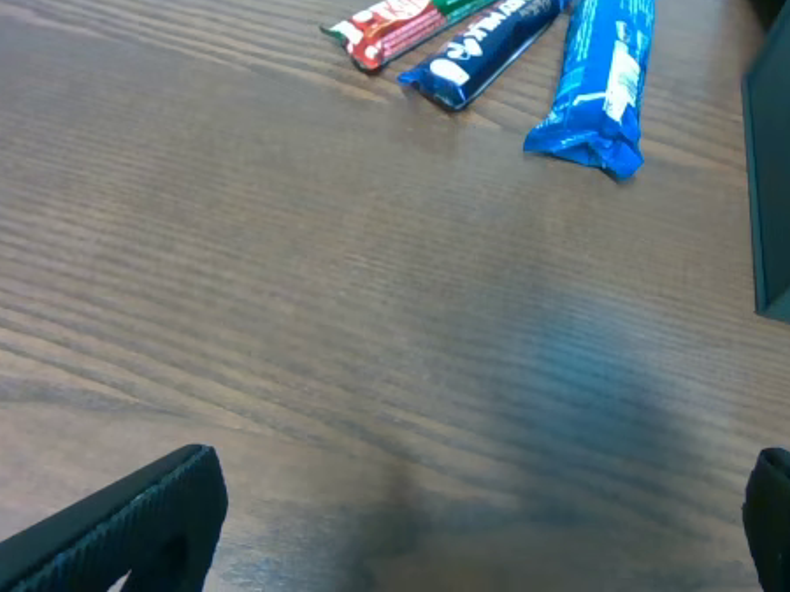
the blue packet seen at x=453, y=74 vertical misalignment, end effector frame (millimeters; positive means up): 37
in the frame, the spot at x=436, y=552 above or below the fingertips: below
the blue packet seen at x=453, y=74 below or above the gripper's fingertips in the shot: above
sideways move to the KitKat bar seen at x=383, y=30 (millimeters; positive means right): -52
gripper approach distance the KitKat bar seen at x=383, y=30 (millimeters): 264
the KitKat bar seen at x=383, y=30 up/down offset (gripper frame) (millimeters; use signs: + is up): 56
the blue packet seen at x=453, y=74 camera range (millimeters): 290
